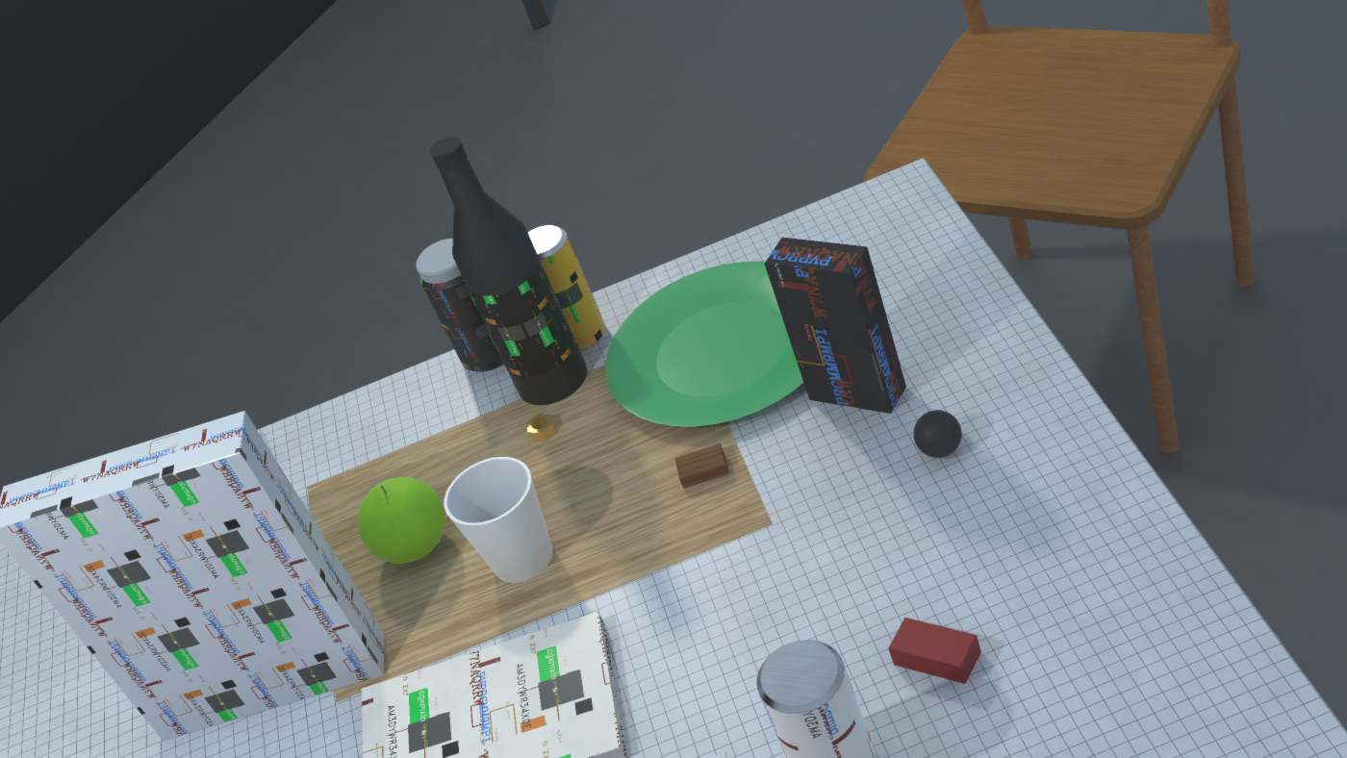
camera to the book at pixel (504, 701) distance pls
In meters, please. Around 1.47 m
How far away does the jar at pixel (456, 308) sit from the point where this was shot (meters)? Around 1.77 m
How far from the camera would you say the can at pixel (813, 703) is (meters)? Around 1.25 m
From this vantage point, how far off is the nut at pixel (541, 427) (meters)? Around 1.74 m
Order the surface at (1159, 292) and the surface at (380, 553) by distance to the camera: which is closest? The surface at (380, 553)
